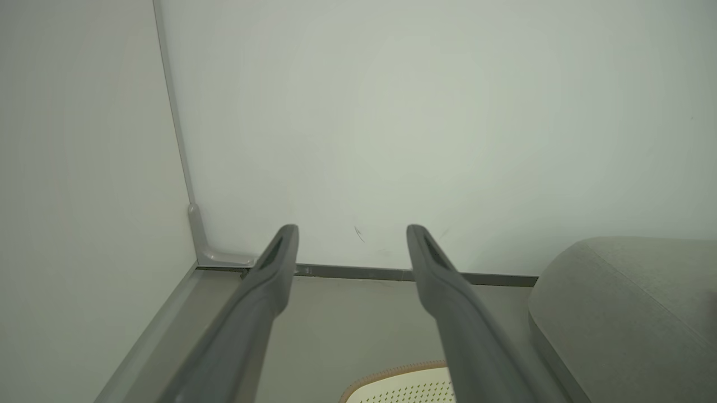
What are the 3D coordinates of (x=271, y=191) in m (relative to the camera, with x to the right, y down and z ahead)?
(-0.265, -0.071, 0.819)

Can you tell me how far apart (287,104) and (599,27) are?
2.576ft

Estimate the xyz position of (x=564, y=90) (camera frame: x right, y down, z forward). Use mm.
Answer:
(530, -320, 677)

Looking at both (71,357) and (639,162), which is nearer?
(71,357)

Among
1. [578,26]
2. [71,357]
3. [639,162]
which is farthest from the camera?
[639,162]

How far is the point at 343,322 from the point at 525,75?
823 millimetres

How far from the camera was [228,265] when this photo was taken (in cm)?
86.7

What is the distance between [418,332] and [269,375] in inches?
16.34

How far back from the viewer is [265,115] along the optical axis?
2.373 ft

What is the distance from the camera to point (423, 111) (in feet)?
2.35

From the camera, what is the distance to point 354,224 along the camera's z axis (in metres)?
0.87

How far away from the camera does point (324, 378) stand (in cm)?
64.1

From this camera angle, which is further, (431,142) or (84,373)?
(431,142)

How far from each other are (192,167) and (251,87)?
0.30m

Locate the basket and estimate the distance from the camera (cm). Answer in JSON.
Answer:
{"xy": [400, 383], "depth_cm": 50.9}

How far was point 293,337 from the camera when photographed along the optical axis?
2.401ft

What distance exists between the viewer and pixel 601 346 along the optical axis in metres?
0.50

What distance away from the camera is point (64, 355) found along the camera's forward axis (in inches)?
16.73
